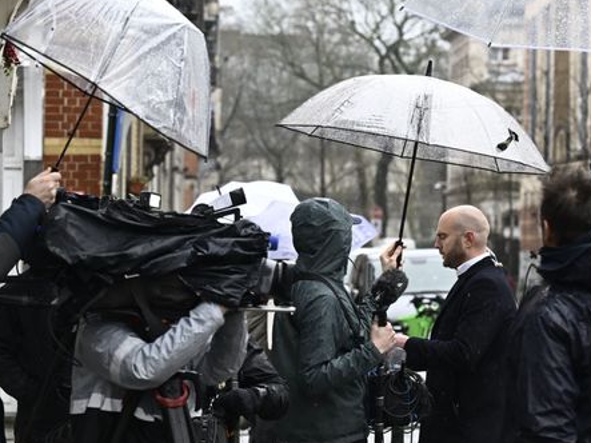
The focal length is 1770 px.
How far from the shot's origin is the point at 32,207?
6.03 m

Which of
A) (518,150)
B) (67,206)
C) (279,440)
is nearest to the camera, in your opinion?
(67,206)

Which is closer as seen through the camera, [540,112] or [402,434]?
[402,434]

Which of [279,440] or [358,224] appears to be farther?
[358,224]

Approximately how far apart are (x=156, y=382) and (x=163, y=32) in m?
1.68

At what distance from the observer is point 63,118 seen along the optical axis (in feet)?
69.1

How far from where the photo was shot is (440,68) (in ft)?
237

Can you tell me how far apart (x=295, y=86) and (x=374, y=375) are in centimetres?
6813

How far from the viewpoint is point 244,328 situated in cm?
634

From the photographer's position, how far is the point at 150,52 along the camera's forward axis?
22.4ft

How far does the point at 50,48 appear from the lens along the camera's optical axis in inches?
267

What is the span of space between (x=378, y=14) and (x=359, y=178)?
11142 millimetres

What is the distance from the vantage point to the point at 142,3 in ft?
22.8

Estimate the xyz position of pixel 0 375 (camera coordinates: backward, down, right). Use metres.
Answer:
(-7.83, 0.68, -1.30)

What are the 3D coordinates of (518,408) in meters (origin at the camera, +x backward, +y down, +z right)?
(-5.33, 0.57, 0.67)

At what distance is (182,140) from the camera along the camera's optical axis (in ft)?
21.9

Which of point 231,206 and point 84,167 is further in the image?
point 84,167

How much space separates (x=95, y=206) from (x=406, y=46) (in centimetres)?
6258

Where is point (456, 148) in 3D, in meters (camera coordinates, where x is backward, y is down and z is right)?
(-8.51, -0.35, 0.78)

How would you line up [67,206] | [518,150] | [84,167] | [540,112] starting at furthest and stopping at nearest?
1. [540,112]
2. [84,167]
3. [518,150]
4. [67,206]

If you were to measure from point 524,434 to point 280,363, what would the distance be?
220 centimetres

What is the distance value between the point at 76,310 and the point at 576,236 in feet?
5.59

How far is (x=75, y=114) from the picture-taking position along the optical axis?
21151 millimetres
